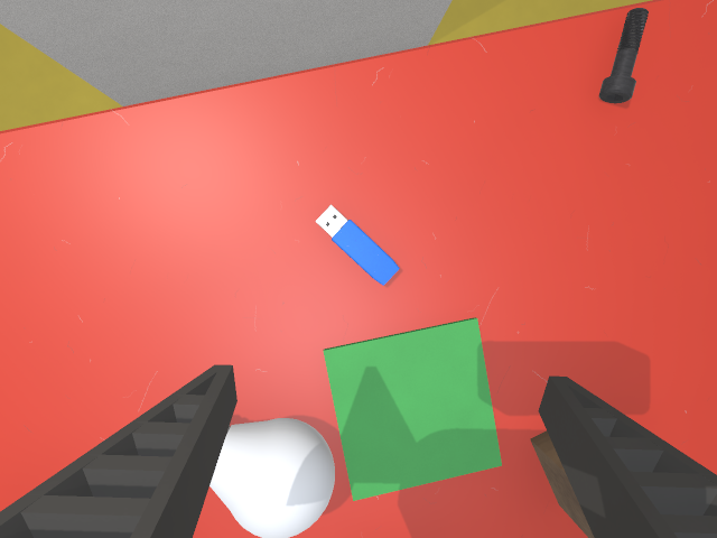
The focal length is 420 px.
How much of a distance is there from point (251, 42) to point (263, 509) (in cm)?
87.4

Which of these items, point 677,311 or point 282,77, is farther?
point 677,311

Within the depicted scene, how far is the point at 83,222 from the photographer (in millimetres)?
209

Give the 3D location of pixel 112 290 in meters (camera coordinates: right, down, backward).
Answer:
(-0.125, 0.011, -0.212)

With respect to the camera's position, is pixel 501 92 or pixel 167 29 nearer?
pixel 501 92

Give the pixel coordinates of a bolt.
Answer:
(625, 59)

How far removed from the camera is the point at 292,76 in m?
0.213

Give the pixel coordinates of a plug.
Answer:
(357, 246)

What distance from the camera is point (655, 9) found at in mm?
227

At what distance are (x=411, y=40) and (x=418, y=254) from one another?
0.945 metres

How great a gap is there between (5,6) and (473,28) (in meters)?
0.951

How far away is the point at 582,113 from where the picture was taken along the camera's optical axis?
0.227m

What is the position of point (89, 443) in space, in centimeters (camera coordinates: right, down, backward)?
(-14.0, 9.0, -21.6)

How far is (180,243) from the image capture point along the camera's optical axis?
0.214 m

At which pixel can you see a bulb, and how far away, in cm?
(275, 476), 17.7 cm

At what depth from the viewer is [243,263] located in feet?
0.712

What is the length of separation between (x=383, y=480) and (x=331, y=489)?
47mm

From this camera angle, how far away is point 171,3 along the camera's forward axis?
657mm

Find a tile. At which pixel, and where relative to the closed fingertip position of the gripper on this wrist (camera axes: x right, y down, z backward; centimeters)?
[413, 407], offset (2.2, 4.5, -12.3)

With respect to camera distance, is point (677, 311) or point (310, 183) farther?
point (677, 311)

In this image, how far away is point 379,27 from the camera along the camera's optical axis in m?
0.891
